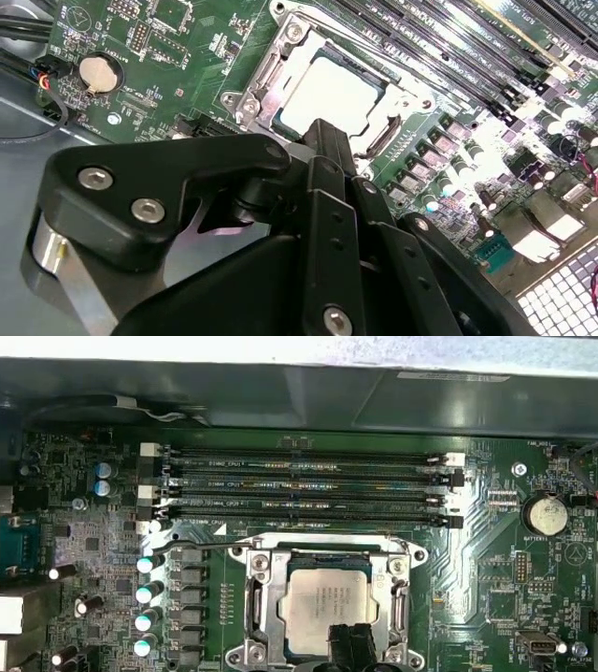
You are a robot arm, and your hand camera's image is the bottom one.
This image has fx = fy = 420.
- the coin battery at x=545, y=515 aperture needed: 0.9 inches.
